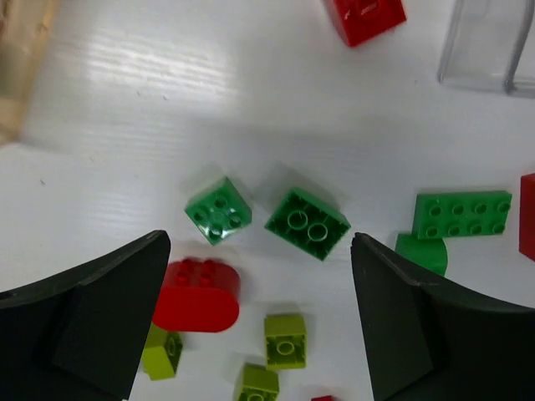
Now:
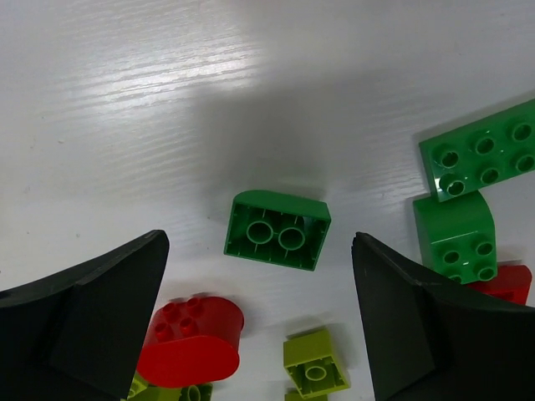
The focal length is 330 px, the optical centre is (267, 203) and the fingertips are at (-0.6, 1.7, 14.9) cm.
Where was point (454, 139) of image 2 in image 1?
[441, 199]
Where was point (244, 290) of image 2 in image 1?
[251, 265]
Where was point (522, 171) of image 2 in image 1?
[472, 234]
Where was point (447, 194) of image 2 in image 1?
[425, 234]
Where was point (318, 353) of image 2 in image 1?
[294, 331]
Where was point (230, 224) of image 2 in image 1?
[279, 206]
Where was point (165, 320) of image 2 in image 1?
[186, 270]
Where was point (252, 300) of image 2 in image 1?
[252, 276]
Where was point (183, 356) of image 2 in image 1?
[195, 303]
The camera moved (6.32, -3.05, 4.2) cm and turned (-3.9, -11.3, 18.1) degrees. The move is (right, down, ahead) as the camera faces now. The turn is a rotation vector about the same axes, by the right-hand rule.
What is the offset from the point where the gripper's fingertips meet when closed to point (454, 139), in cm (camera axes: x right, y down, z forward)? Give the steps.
In image 1: (441, 199)
Lens distortion: small
With the camera's turn undone = (441, 199) rotated by (3.9, 11.3, -18.1) degrees = (521, 102)
Parallax in x = 521 - 454 = 67 px
Pixels from centre = 521 - 267 = 254 px
Depth = (focal length * move right - pixels from centre * move ahead) / parallax = (330 * 6.32 - 254 * 4.2) / 67 = (2085.6 - 1066.8) / 67 = 1018.8 / 67 = 15.2 cm
Right of the camera = (x - centre x) * depth / focal length = (454 - 267) * 15.2 / 330 = 8.6 cm
Down from the camera = (y - centre y) * depth / focal length = (139 - 203) * 15.2 / 330 = -2.9 cm
From the fingertips = (right, down, depth) - fingertips = (8.6, -2.9, 15.2) - (-0.6, 1.7, 14.9) = (9.2, -4.6, 0.3) cm
Is that point where the fingertips would close? no
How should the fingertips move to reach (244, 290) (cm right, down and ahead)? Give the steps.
In image 1: (251, 265)
Lens distortion: small
With the camera's turn undone = (251, 265) rotated by (3.9, 11.3, -18.1) degrees = (332, 235)
Parallax in x = 332 - 244 = 88 px
Pixels from centre = 332 - 267 = 65 px
Depth = (focal length * move right - pixels from centre * move ahead) / parallax = (330 * 6.32 - 65 * 4.2) / 88 = (2085.6 - 273) / 88 = 1812.6 / 88 = 20.6 cm
Right of the camera = (x - centre x) * depth / focal length = (244 - 267) * 20.6 / 330 = -1.4 cm
Down from the camera = (y - centre y) * depth / focal length = (290 - 203) * 20.6 / 330 = 5.4 cm
From the fingertips = (right, down, depth) - fingertips = (-1.4, 5.4, 20.6) - (-0.6, 1.7, 14.9) = (-0.8, 3.7, 5.7) cm
Is that point where the fingertips would close? no
